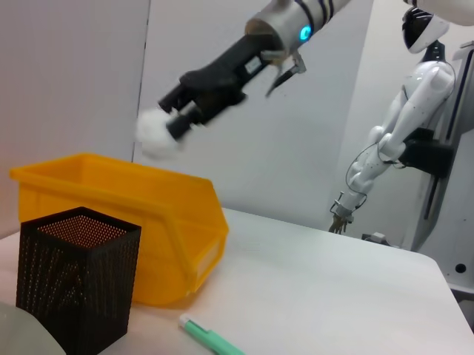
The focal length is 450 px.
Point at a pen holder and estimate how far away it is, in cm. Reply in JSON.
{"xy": [79, 251], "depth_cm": 34.8}
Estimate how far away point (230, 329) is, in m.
0.468
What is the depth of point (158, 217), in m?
0.447
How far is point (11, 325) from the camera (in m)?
0.340
